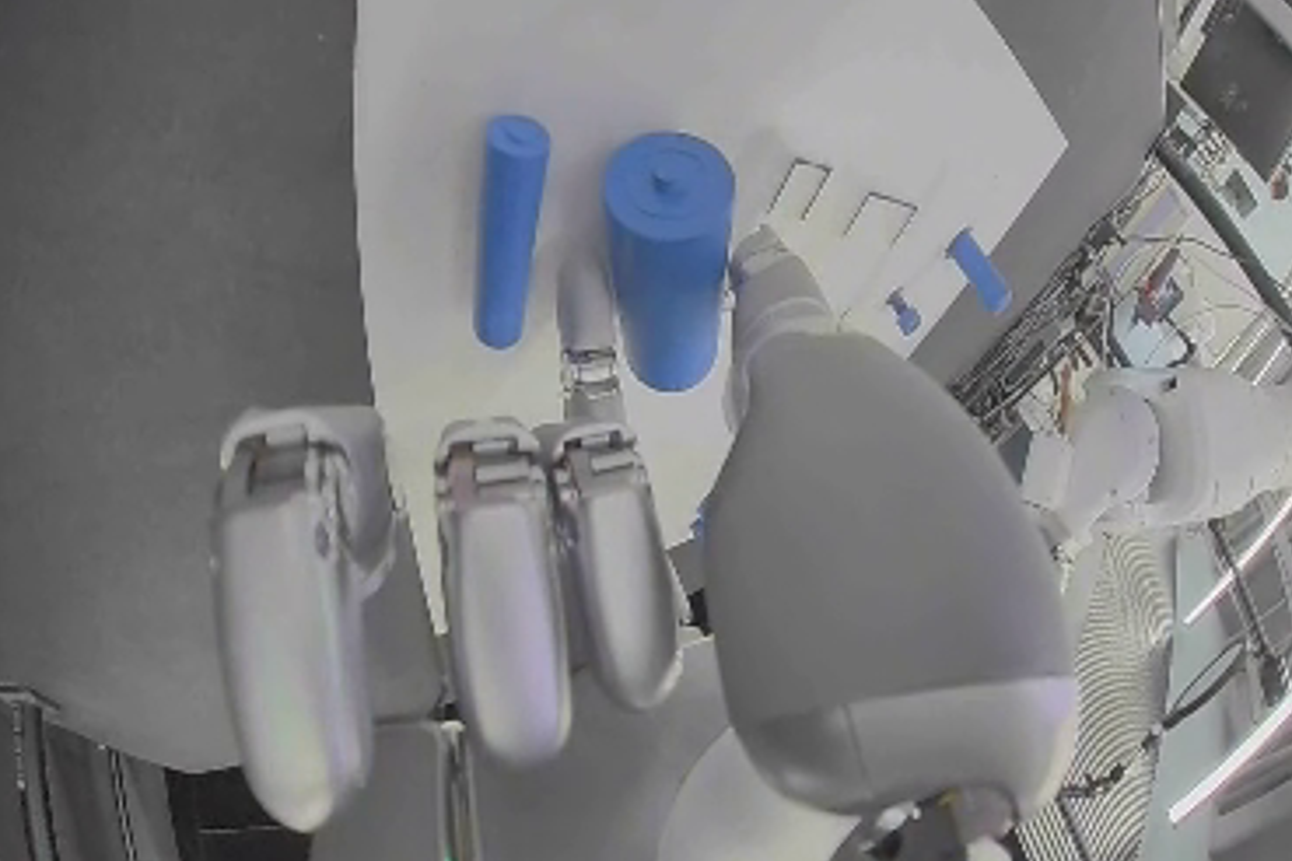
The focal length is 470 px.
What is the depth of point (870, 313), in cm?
26.3
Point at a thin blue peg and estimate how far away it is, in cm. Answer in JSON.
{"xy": [512, 225], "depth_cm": 10.5}
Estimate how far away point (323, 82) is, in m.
0.072
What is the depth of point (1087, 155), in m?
0.324
